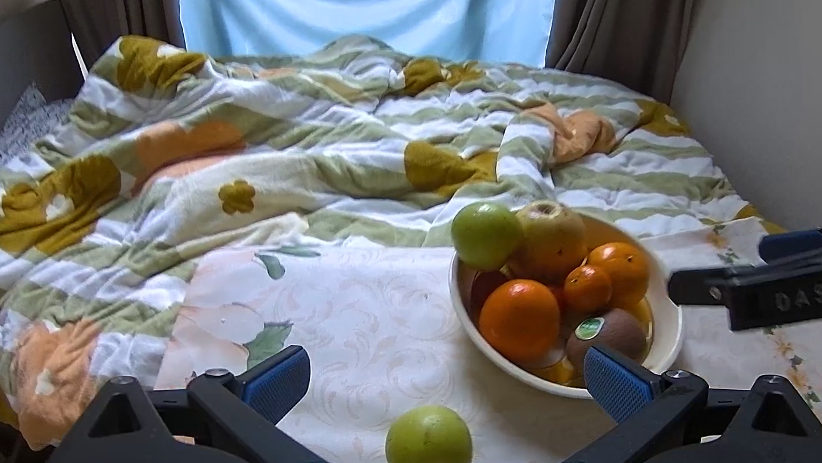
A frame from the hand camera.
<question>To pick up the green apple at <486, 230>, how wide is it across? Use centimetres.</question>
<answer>Approx. 4.9 centimetres</answer>
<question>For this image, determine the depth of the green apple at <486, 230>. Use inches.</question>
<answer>Approx. 12.3 inches</answer>
